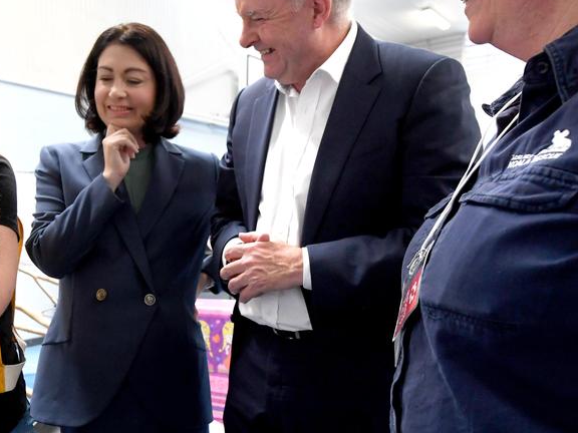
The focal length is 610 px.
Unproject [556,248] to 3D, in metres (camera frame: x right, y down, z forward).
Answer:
(0.28, 0.04, 0.70)

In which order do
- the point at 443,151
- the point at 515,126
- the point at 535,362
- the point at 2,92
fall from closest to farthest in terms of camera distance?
the point at 535,362 → the point at 515,126 → the point at 443,151 → the point at 2,92

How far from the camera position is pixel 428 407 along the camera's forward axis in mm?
816

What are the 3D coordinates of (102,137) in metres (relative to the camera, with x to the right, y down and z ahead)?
(-0.59, -0.25, 1.90)

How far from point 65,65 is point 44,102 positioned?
0.60 meters

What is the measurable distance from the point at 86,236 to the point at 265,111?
59 centimetres

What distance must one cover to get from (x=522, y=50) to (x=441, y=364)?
48 cm

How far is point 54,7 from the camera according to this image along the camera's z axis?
6806 millimetres

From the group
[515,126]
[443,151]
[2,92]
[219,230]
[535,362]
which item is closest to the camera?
[535,362]

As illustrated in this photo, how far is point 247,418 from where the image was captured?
59.0 inches

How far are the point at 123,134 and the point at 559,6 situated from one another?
1.14 m

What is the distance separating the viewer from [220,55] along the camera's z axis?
978 cm

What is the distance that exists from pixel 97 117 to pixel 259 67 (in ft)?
28.2

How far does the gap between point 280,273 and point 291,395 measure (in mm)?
298

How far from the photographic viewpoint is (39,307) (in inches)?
257

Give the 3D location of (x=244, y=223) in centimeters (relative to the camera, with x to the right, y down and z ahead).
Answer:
(-13, 2, 171)

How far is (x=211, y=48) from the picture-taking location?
958 centimetres

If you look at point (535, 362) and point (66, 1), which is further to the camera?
point (66, 1)

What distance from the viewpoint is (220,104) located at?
10.0 meters

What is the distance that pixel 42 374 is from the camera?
171 centimetres

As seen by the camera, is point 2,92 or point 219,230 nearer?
point 219,230

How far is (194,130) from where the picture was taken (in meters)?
9.50

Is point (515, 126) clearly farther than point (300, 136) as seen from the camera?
No
